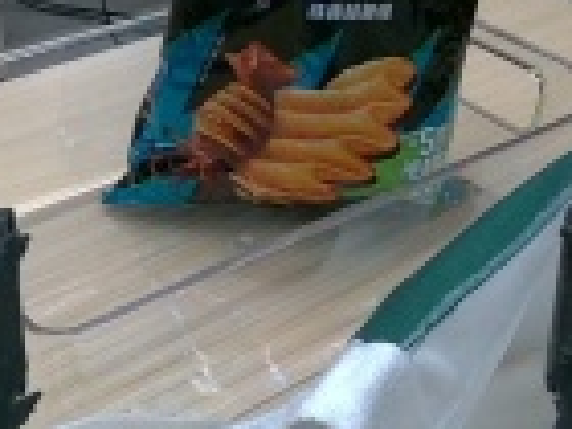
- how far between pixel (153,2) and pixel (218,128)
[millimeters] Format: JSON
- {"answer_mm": 1793}
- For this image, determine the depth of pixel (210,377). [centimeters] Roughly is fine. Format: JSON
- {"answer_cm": 32}
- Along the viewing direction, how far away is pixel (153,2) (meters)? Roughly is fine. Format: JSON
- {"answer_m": 2.06}
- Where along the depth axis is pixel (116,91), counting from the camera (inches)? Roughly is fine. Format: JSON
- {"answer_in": 19}
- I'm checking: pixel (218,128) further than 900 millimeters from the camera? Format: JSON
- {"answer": false}
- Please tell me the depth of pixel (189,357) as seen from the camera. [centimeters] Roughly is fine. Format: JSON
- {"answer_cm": 33}
